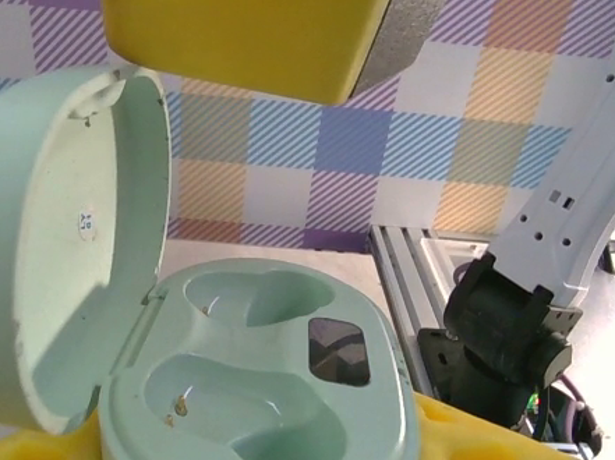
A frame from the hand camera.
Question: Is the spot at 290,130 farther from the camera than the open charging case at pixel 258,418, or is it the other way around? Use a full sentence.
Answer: Between the open charging case at pixel 258,418 and the spot at 290,130, the one that lies farther from the camera is the spot at 290,130.

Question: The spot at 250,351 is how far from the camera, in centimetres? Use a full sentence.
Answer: The spot at 250,351 appears at a camera distance of 7.3 centimetres.

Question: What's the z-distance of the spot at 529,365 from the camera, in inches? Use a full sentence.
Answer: In camera coordinates, the spot at 529,365 has a depth of 16.1 inches.

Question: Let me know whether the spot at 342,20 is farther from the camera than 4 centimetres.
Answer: yes

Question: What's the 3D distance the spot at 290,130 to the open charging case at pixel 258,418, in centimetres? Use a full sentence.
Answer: The direct distance between the spot at 290,130 and the open charging case at pixel 258,418 works out to 64.1 centimetres.

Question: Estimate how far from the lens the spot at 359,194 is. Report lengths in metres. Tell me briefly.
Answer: The depth of the spot at 359,194 is 0.743 metres.

